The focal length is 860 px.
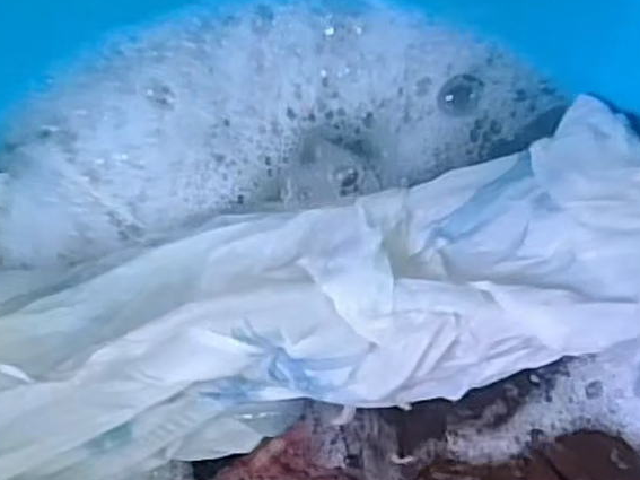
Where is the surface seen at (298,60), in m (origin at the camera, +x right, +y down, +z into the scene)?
(-0.010, -0.082, 0.410)

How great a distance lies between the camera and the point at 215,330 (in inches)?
14.07

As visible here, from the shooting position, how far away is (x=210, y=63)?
1.354 ft

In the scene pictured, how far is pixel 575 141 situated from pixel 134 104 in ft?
0.656

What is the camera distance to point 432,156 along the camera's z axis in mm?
417

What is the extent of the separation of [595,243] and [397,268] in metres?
0.089

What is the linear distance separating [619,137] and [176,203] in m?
0.200

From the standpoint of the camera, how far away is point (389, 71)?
409 millimetres

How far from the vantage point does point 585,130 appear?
0.384 metres

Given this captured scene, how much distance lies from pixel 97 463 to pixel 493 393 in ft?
0.624

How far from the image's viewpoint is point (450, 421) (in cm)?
41.5

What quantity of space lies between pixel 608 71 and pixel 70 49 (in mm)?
240

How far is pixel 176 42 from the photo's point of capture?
410mm

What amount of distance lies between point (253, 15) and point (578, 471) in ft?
0.858

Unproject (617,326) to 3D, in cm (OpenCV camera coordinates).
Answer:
(11.0, 3.3, 31.9)

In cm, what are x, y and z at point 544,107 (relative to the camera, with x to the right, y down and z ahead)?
(10.5, -6.1, 41.6)

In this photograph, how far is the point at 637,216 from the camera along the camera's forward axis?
1.066ft

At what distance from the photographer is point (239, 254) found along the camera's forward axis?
1.283ft
